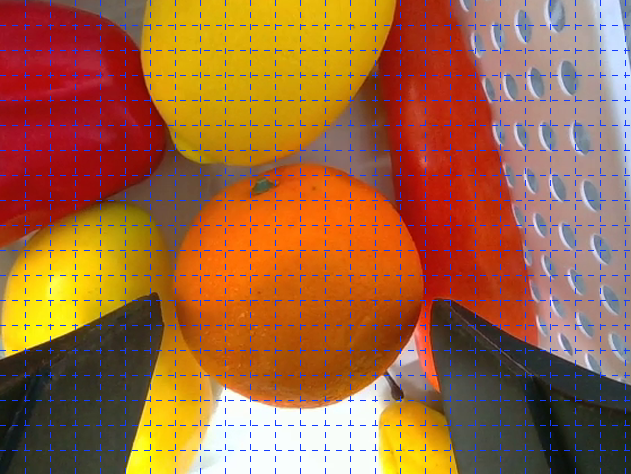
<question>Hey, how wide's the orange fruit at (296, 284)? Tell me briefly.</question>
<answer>I'd estimate 71 mm.</answer>
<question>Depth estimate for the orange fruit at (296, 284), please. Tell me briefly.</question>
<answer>Somewhere near 127 mm.</answer>
